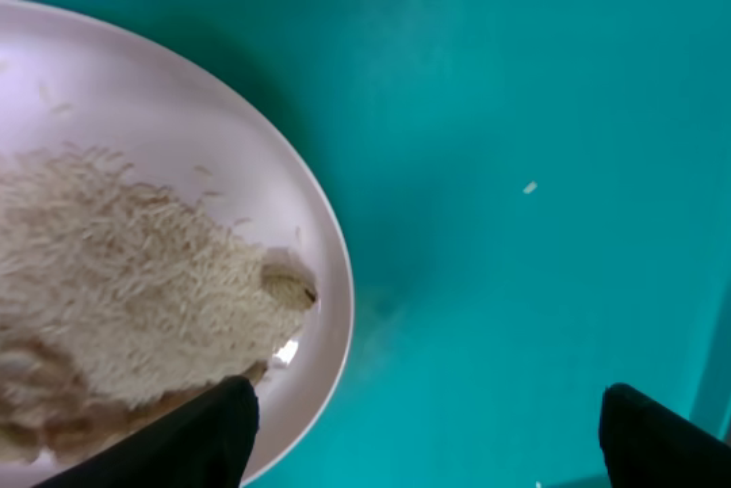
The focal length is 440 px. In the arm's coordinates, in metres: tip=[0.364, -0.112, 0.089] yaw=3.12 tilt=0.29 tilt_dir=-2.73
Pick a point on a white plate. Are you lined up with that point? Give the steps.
White plate: pixel (96, 88)
Spot straight below the gripper: (369, 254)
Offset right in the image ≈ -0.081 m
Offset up in the image ≈ 0.063 m
Image right, in the arm's axes = (cos(yaw), sin(yaw)) = (cos(3.12), sin(3.12)) = (-1.000, 0.022)
Image up, in the arm's axes = (-sin(yaw), cos(yaw)) = (-0.022, -1.000)
Move = offset right × image right + offset up × image up = -0.081 × (-1.000, 0.022) + 0.063 × (-0.022, -1.000) = (0.080, -0.065) m
Target = tip + move = (0.364, -0.112) + (0.080, -0.065) = (0.444, -0.177) m
Distance to move = √(0.080² + (-0.065)²) = 0.103 m
Lined up (within 0.02 m)? 0.103 ≥ 0.02, so no
